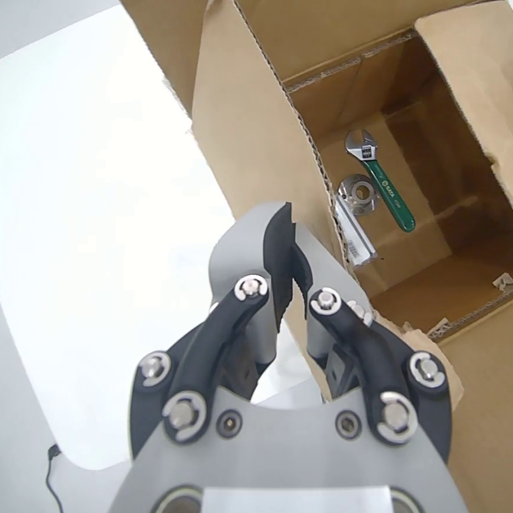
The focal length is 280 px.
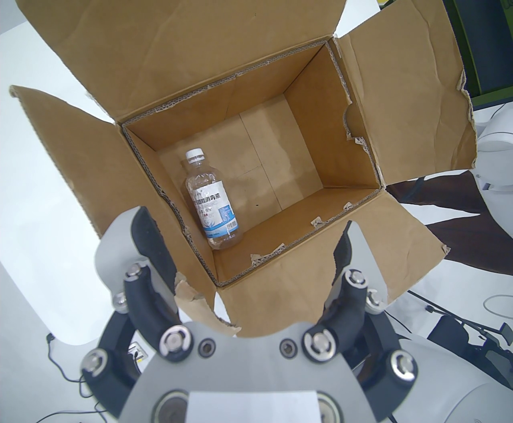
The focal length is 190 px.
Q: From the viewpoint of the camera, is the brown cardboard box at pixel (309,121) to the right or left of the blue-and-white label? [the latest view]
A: right
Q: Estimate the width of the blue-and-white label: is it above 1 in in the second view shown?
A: yes
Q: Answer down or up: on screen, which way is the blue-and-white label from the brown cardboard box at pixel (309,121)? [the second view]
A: down
